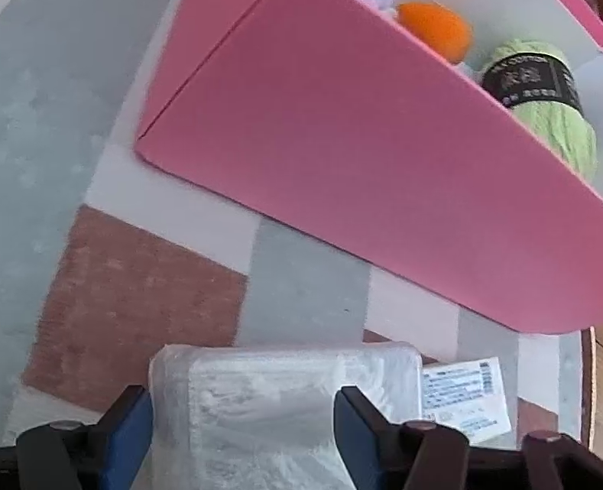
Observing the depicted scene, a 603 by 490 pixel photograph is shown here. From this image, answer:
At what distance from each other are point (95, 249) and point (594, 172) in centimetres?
32.2

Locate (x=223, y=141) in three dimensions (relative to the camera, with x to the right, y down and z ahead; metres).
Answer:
(-0.027, -0.036, 0.195)

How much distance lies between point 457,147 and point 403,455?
11.5cm

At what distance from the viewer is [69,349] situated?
17.1cm

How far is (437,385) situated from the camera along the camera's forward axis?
24.1 centimetres

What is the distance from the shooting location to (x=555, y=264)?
25.1cm

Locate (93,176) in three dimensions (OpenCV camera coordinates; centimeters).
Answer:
(-7.5, -2.5, 19.7)

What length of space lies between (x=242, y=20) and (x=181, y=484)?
0.12 metres

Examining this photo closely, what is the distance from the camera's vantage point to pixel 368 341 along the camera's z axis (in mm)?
255

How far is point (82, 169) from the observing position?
19.5cm

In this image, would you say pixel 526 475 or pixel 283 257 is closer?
pixel 526 475

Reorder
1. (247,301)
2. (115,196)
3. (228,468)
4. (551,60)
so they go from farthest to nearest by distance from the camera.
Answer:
(551,60) → (247,301) → (115,196) → (228,468)

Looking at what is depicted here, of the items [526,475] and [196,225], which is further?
[196,225]

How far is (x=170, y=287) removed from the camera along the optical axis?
202 mm

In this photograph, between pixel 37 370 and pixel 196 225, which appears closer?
pixel 37 370

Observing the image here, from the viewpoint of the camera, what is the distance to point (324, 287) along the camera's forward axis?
0.25 meters

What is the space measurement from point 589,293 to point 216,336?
198mm

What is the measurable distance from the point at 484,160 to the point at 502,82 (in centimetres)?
18.7

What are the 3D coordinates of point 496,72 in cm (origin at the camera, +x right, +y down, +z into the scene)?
(13.1, -11.4, 35.2)

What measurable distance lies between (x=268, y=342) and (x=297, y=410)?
2.86 inches

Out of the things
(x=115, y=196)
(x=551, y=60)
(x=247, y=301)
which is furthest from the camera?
(x=551, y=60)

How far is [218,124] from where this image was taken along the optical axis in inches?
7.31

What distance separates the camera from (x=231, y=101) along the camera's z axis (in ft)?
0.57
